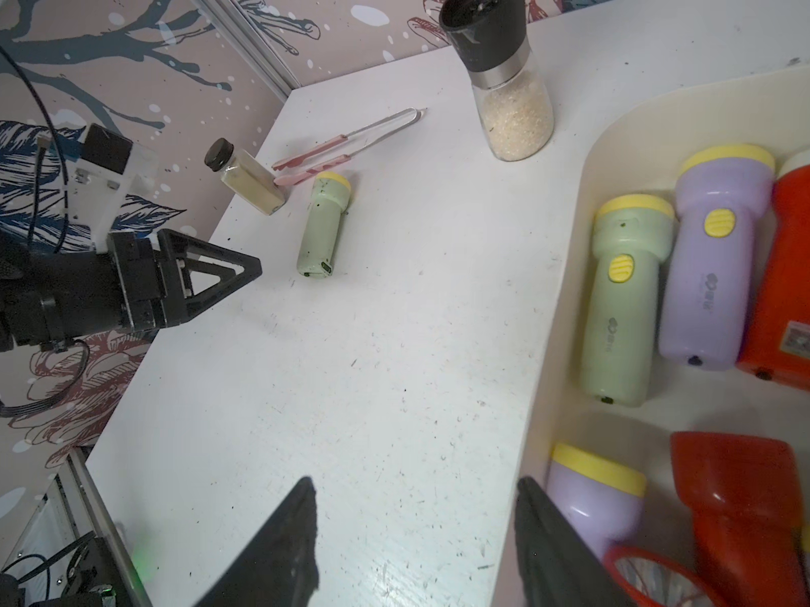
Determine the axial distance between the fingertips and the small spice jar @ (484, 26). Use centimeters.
Approximately 22.3cm.
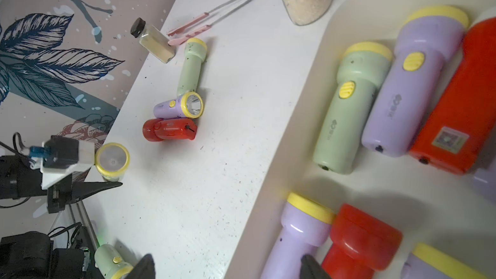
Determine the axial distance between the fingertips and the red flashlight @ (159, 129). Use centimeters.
Approximately 31.5cm.
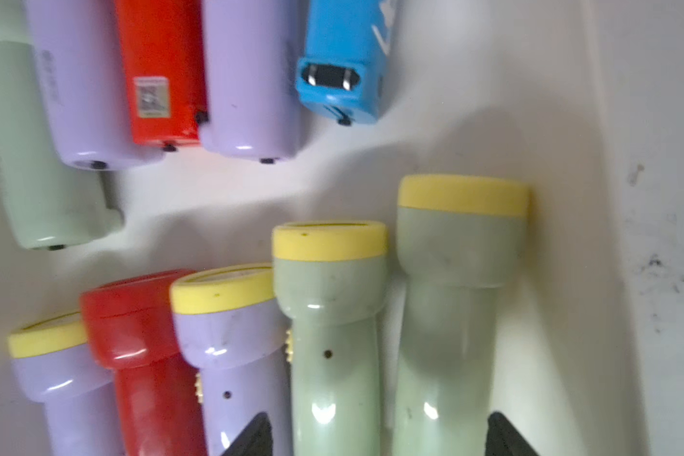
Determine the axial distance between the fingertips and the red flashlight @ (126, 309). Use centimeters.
Approximately 4.6cm.
